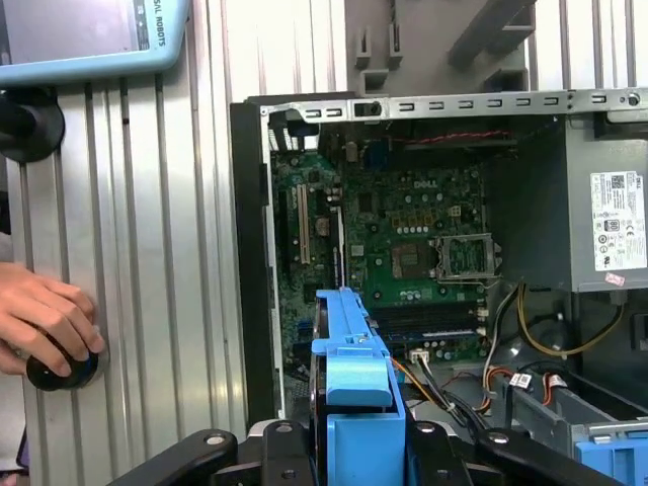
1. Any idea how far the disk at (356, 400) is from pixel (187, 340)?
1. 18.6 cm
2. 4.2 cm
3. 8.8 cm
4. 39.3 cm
4
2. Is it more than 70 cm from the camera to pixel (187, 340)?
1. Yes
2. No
2
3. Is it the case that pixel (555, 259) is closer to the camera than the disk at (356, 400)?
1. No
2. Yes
1
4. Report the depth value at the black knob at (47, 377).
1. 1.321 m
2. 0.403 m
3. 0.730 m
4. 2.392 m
2
